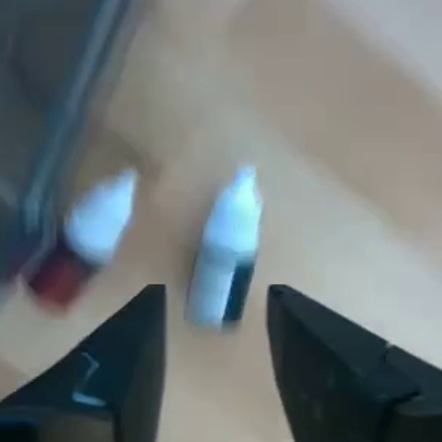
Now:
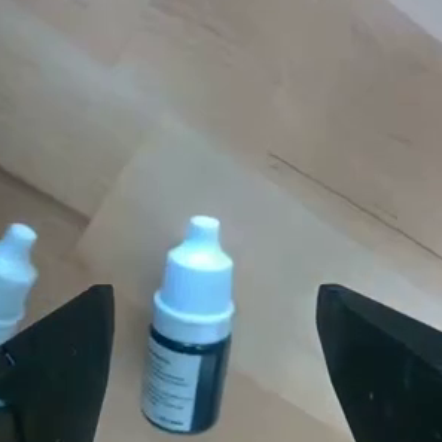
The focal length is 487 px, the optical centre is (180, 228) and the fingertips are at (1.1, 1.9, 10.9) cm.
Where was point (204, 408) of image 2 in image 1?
[238, 305]
